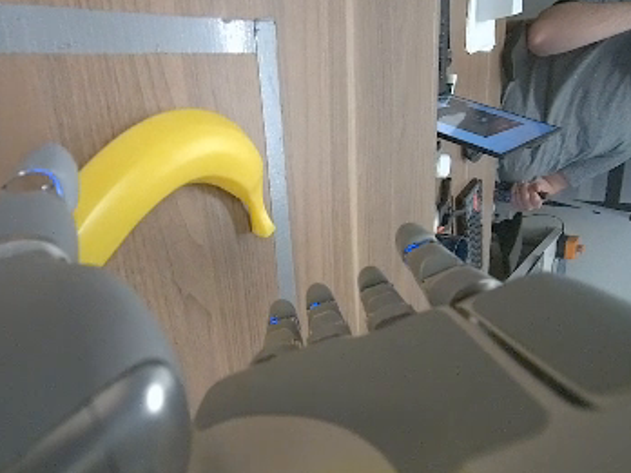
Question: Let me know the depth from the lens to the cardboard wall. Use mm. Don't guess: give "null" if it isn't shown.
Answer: null

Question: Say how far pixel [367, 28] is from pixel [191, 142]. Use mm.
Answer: ~234mm

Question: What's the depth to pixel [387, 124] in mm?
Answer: ~414mm

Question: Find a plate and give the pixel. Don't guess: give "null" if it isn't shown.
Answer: null

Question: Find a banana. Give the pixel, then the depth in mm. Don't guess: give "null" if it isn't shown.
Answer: [162, 171], 181mm

